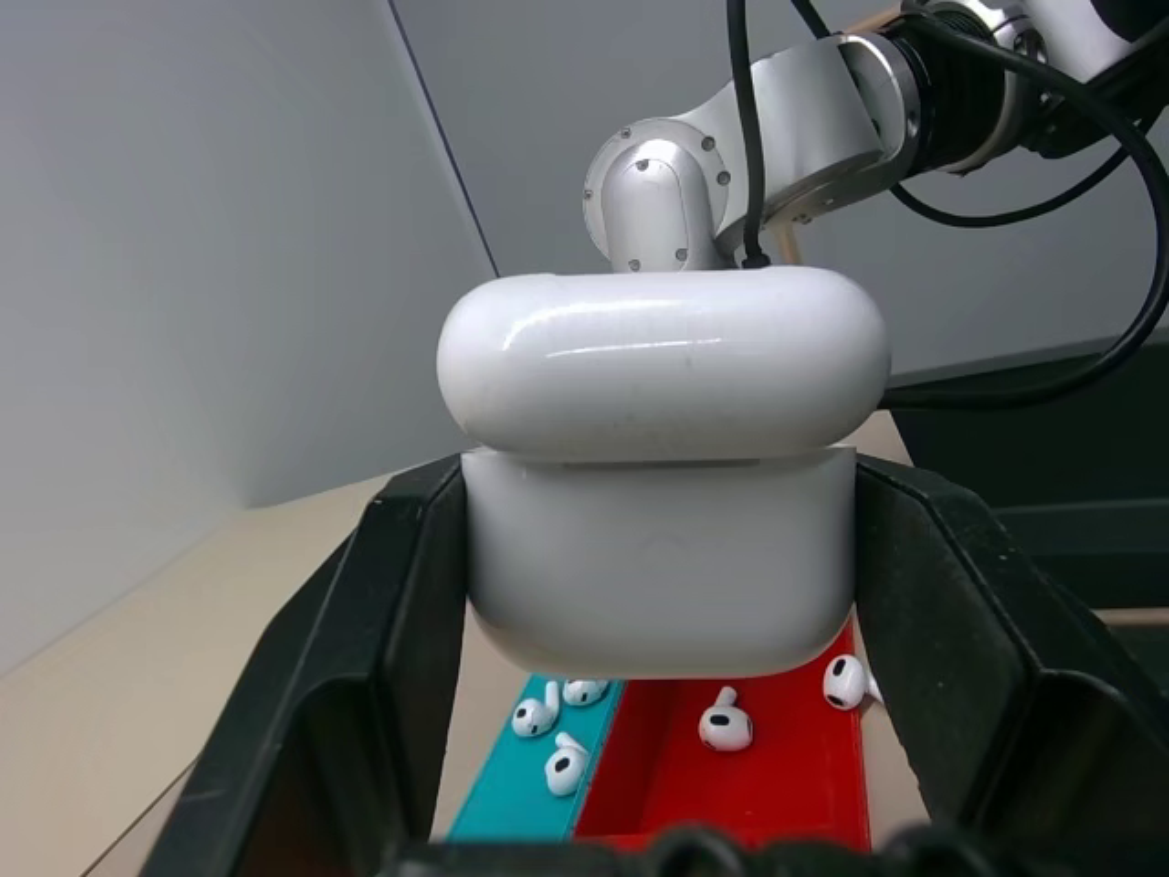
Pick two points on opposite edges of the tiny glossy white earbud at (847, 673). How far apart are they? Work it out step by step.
Actual size ≈ 1.8 cm
Edges: (843, 654), (855, 708)
Apparent size = √((855 - 843)² + (708 - 654)²) = 55 px
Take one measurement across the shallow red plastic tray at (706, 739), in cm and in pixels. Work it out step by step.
Actual size ≈ 8.1 cm
Edges: (609, 739), (859, 739)
Apparent size = 859 - 609 = 250 px
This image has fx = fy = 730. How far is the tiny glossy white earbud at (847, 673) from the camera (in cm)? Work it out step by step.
Depth = focal length · actual size / apparent size = 730 · 1.8 / 55 = 23.9 cm
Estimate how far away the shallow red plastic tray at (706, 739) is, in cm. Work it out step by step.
Depth = focal length · actual size / apparent size = 730 · 8.1 / 250 = 23.7 cm
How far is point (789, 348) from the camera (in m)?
0.075
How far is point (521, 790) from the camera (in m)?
0.270
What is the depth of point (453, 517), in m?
0.088
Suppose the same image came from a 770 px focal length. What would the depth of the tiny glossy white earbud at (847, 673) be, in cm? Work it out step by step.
Depth = focal length · actual size / apparent size = 770 · 1.8 / 55 = 25.2 cm
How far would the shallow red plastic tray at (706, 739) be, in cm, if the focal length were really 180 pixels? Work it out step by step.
Depth = focal length · actual size / apparent size = 180 · 8.1 / 250 = 5.8 cm
